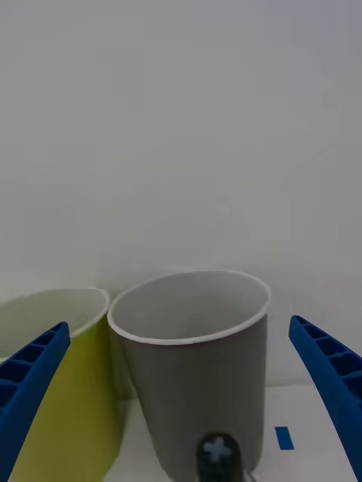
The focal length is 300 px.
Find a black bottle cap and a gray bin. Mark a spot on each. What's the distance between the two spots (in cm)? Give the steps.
Black bottle cap: at (219, 452), depth ≈ 19.1 cm
Gray bin: at (197, 354), depth ≈ 28.9 cm
Difference in the image plane ≈ 2.8 cm
Depth difference = 28.9 - 19.1 = 9.8 cm
Straight-line distance = sqrt(difference in the image plane^2 + depth difference^2) = sqrt(2.8^2 + 9.8^2) = 10.2 cm
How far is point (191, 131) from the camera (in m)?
0.411
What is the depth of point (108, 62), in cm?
39.6
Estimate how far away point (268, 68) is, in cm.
38.9
